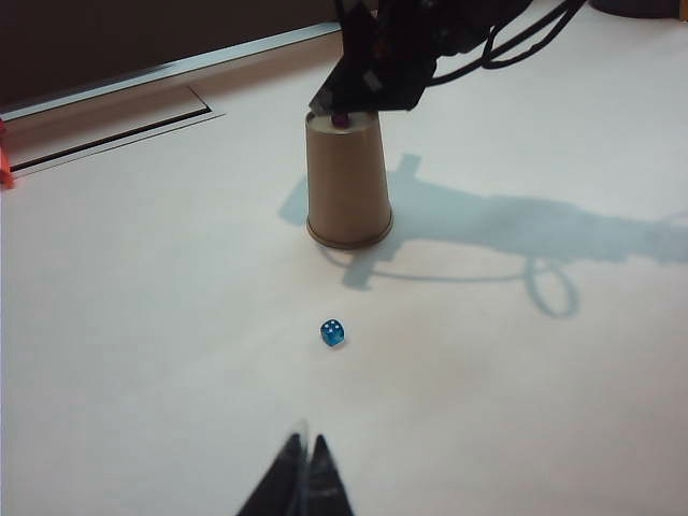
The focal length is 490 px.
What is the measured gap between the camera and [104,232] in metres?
0.417

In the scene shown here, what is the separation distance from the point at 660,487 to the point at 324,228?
26.3 cm

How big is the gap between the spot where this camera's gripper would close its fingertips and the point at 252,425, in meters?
0.197

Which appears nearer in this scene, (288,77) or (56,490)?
(56,490)

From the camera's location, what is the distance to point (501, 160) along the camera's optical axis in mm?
463

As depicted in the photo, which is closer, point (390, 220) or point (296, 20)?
point (390, 220)

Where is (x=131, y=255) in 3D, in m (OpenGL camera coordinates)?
(-0.178, 0.003, -0.393)

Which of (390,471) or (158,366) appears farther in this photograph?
(158,366)

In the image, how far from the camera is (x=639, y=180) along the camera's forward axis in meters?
0.426

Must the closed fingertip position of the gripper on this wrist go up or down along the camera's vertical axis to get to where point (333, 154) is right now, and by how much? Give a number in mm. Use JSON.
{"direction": "up", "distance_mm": 111}

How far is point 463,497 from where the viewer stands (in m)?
0.242

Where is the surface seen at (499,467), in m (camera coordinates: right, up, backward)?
(0.075, -0.107, -0.252)

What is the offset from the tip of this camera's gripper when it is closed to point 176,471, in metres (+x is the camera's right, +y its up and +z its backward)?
(-0.084, -0.075, -0.166)

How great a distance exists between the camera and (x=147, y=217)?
42.9cm

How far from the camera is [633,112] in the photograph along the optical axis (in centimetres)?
51.5

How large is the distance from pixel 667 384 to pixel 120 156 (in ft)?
1.677

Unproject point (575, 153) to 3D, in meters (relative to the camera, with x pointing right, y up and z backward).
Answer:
(0.211, 0.101, -0.465)

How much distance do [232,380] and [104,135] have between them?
14.95 inches

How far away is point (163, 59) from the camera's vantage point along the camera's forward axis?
634 millimetres

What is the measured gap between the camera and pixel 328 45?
27.94 inches

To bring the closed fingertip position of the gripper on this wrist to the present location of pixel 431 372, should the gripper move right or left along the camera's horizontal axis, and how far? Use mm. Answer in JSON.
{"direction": "right", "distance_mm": 57}

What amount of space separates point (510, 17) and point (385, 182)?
15.1 cm

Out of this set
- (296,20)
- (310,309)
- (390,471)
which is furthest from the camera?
(296,20)

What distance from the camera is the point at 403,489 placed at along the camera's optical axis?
9.71 inches

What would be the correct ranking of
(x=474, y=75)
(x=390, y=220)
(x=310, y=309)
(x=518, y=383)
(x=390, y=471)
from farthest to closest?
(x=474, y=75) > (x=390, y=220) > (x=310, y=309) > (x=518, y=383) > (x=390, y=471)

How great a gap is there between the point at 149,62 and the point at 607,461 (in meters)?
0.648

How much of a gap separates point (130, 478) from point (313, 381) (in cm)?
10.9
